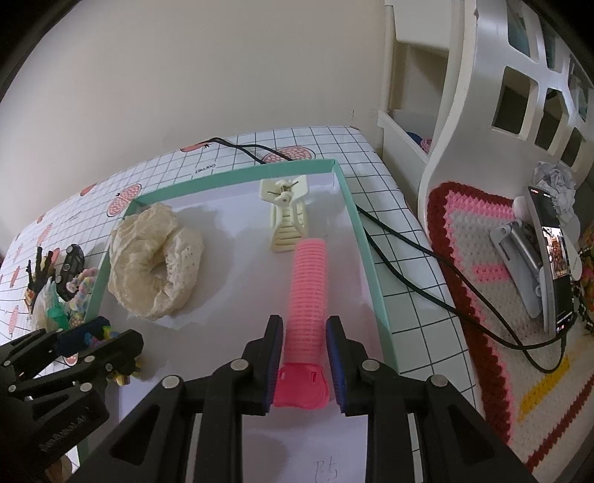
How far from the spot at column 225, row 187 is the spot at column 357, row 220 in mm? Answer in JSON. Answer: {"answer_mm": 140}
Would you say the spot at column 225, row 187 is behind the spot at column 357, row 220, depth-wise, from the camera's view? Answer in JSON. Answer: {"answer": true}
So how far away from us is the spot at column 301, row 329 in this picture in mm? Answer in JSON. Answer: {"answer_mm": 121}
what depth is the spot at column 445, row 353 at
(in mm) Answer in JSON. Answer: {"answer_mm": 132}
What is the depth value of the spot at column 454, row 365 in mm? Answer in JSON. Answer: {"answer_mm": 126}
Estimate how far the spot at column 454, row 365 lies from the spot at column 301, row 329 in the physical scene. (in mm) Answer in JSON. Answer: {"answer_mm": 118}
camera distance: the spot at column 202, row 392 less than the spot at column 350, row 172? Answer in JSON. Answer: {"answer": true}
